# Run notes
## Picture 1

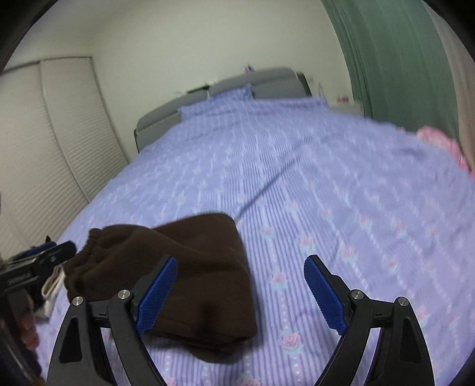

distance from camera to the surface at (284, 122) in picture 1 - 77.5 centimetres
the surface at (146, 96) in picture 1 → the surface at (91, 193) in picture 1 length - 125.1 centimetres
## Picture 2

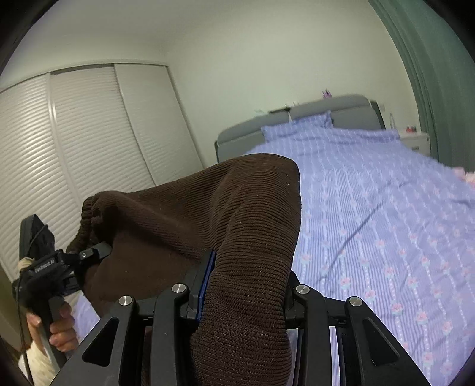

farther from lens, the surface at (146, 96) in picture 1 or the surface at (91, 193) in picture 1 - the surface at (146, 96) in picture 1
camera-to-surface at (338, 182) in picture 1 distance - 31.3 centimetres
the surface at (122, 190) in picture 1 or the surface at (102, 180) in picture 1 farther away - the surface at (102, 180) in picture 1
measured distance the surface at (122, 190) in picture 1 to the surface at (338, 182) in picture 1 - 81.4 centimetres
